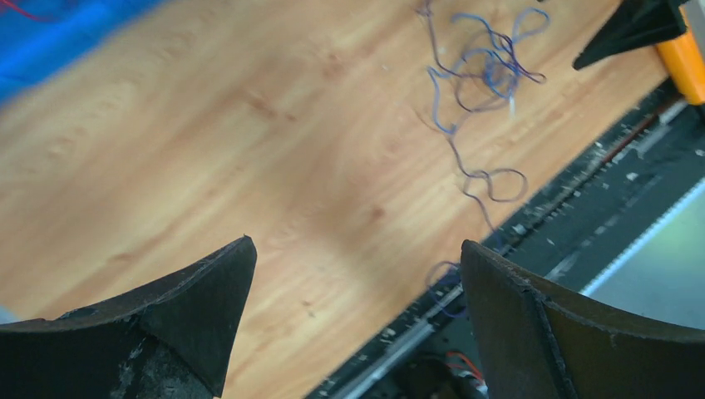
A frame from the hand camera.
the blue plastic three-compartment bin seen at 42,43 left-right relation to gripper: Left
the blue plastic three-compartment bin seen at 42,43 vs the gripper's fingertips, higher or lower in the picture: Higher
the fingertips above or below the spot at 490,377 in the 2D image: Above
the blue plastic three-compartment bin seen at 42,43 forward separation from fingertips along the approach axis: 8 in
